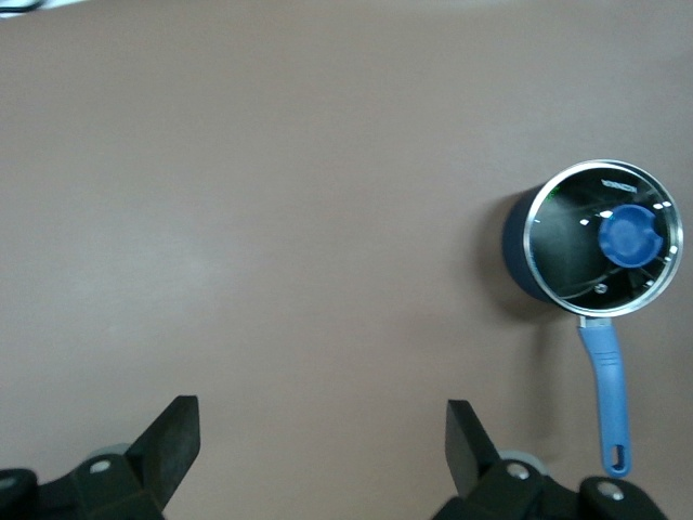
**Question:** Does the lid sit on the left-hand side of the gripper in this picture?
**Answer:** Nope.

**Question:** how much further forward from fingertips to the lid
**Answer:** 0.249 metres forward.

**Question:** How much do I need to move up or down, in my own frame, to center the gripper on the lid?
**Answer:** About 0.076 metres up.

